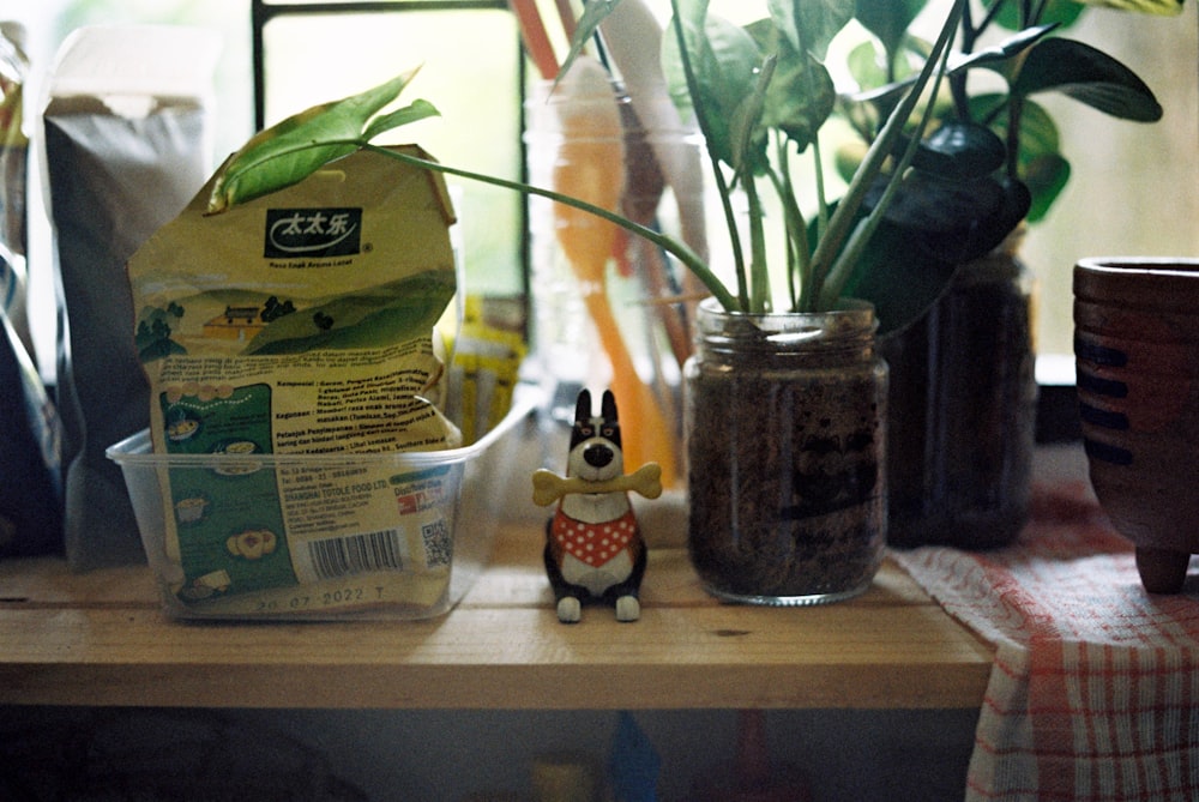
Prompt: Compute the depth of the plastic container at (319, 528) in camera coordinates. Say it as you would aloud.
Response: sixty-seven centimetres

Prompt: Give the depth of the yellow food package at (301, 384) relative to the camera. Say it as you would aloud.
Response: sixty-seven centimetres

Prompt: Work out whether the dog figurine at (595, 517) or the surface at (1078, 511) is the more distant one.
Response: the surface at (1078, 511)

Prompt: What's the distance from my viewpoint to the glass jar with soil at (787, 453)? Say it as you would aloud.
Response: sixty-eight centimetres

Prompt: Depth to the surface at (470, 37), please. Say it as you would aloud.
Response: eighty-nine centimetres

